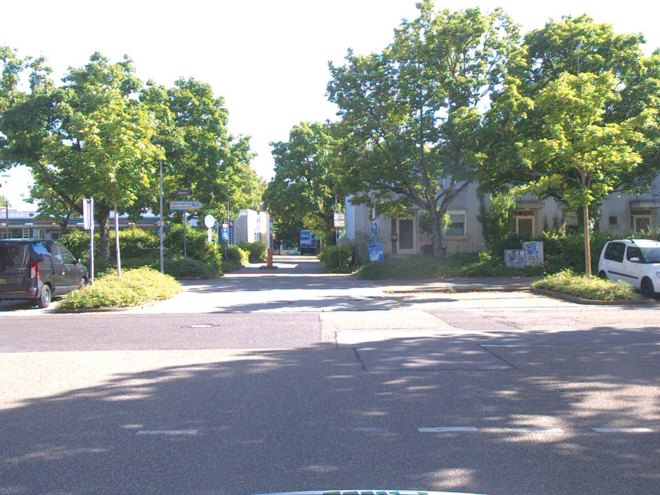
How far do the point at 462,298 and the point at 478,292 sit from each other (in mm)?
2193

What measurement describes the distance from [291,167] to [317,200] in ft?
13.5

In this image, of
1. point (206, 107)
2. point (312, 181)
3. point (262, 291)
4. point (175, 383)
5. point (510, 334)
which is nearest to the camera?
point (175, 383)

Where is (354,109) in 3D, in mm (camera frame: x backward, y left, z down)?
(-26307, -986, -5225)

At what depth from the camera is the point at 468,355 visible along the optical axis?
8.98 m

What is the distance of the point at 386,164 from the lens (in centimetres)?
2710

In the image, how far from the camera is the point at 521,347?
9617 millimetres

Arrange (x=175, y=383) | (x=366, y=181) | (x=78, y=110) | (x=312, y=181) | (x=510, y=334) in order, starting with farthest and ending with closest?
(x=312, y=181) → (x=366, y=181) → (x=78, y=110) → (x=510, y=334) → (x=175, y=383)

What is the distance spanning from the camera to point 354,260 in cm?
3704

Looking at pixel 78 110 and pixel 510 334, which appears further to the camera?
pixel 78 110

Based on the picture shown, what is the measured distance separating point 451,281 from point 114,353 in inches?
648

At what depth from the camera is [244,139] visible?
45.7 meters

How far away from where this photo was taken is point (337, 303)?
18004 mm

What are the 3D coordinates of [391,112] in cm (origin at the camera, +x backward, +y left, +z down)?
(-3000, -278, -581)

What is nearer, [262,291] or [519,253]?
[262,291]

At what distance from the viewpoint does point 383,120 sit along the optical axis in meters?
28.5

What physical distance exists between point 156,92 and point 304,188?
32.9m

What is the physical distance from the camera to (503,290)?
2135 cm

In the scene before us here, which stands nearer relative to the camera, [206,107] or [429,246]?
[206,107]

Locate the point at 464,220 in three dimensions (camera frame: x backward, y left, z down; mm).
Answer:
(-37633, -7618, -1454)

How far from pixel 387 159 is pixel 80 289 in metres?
15.1

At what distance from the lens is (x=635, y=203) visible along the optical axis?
123 ft

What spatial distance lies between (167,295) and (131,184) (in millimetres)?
3246
